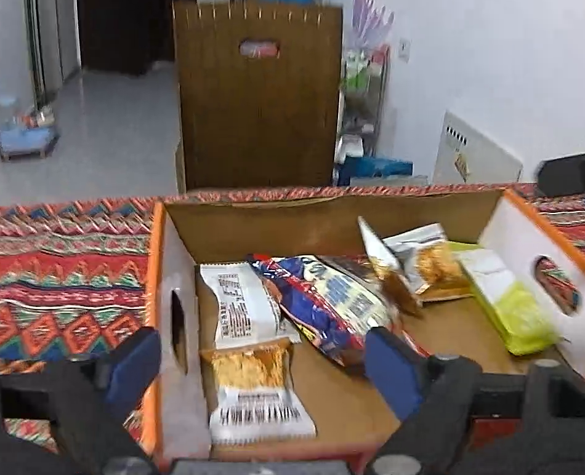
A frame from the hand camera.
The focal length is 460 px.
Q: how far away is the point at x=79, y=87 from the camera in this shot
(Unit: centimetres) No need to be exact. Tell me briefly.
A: The depth of the point at x=79, y=87 is 354 cm.
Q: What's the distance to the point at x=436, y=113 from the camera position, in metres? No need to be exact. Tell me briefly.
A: The point at x=436, y=113 is at a depth of 1.55 m.
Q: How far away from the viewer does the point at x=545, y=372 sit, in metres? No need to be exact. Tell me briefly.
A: The distance between the lens and the point at x=545, y=372 is 0.09 m.
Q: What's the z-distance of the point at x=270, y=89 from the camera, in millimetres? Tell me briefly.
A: The range from the camera to the point at x=270, y=89 is 1034 mm.
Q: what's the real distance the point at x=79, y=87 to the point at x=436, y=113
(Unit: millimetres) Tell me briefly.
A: The distance from the point at x=79, y=87 to the point at x=436, y=113 is 3202 mm.
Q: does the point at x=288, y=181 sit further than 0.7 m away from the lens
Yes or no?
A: Yes
